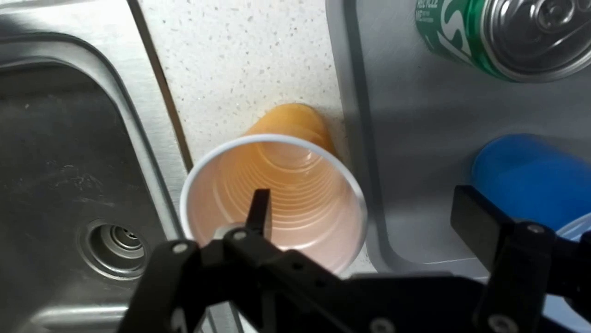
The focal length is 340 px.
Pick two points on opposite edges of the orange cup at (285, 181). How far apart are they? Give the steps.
Physical size ≈ 7.8 cm
Endpoints: (196, 164), (363, 197)
Size in pixels = √((363 - 196)² + (197 - 164)²) = 170 px
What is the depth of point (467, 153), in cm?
26.6
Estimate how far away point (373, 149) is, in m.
0.27
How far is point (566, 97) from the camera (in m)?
0.24
